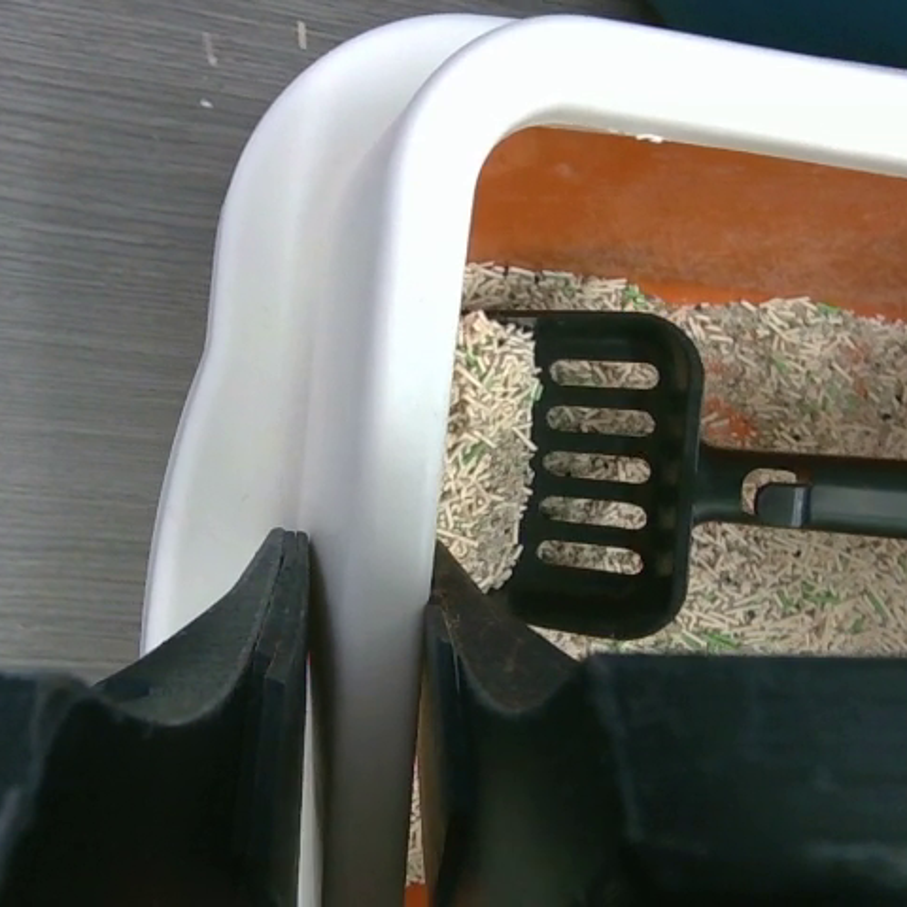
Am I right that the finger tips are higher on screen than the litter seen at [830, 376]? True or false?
False
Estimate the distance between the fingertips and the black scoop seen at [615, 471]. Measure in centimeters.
Approx. 13.6 cm
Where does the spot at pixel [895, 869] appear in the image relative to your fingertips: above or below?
Below
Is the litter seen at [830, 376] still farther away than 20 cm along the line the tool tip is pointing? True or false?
False
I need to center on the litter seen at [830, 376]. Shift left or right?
Right
